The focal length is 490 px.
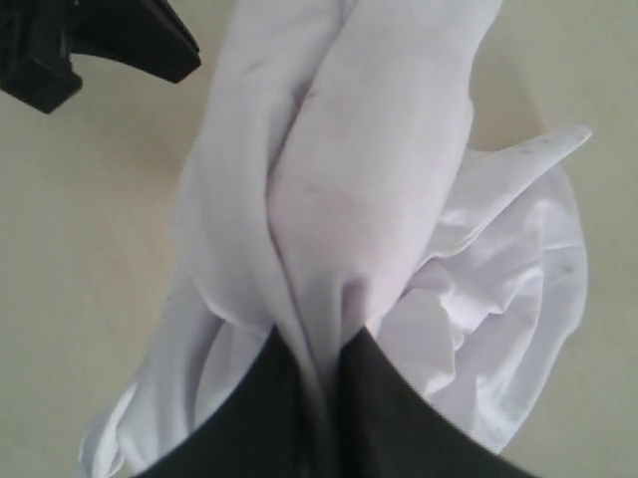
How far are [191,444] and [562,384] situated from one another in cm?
35.8

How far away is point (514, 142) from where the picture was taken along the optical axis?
0.400m

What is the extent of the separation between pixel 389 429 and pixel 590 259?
0.370m

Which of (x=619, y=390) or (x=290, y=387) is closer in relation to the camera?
(x=290, y=387)

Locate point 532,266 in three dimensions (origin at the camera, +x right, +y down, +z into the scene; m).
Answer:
(0.157, 0.035, 0.361)

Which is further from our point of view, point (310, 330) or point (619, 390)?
point (619, 390)

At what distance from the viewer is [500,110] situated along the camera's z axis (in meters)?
0.406

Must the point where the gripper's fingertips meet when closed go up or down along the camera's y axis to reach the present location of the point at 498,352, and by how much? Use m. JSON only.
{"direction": "down", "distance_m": 0.060}

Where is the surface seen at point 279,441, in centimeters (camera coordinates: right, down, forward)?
(-0.5, 3.0, 6.7)

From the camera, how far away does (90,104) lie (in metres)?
0.379

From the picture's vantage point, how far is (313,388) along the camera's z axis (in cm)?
8.7

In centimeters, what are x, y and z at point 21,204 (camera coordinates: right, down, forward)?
(-21.3, -1.0, 35.7)

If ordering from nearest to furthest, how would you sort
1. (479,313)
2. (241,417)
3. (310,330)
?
1. (241,417)
2. (310,330)
3. (479,313)

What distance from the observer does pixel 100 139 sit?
373 mm

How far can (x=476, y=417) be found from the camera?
1.061 ft

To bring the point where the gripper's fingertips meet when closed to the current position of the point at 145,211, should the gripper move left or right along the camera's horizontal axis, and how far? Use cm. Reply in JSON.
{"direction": "left", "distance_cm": 12.6}

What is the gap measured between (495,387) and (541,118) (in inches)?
8.66

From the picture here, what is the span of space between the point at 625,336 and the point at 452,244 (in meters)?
0.150

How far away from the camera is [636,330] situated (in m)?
0.369

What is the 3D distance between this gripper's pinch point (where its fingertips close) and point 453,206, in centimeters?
26.1

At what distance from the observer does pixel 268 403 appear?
0.251 ft

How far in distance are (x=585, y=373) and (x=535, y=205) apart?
0.415 ft

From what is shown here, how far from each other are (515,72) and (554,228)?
13.7cm

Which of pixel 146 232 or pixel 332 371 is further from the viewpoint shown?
pixel 146 232

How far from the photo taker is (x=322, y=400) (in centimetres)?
8.9

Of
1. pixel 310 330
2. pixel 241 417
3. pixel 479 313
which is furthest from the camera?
pixel 479 313

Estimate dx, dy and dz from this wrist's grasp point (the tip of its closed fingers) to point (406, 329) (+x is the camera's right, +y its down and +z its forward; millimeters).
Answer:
(58, 40, 199)
